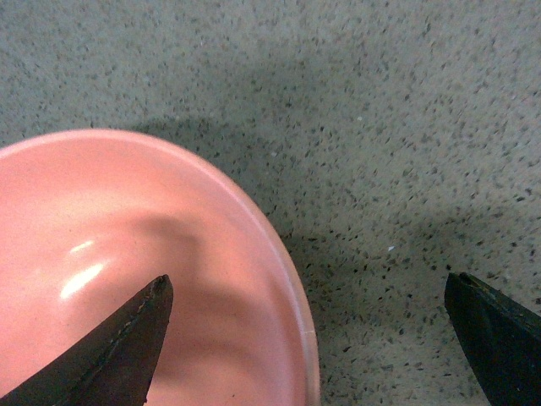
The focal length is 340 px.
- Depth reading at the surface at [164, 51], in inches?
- 7.1 inches
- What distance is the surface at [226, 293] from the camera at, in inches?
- 5.3 inches
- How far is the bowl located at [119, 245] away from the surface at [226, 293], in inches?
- 2.0 inches
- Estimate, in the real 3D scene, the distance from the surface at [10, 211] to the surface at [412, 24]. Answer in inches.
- 7.4 inches
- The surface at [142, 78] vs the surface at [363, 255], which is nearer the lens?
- the surface at [363, 255]
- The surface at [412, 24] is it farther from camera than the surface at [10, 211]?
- yep
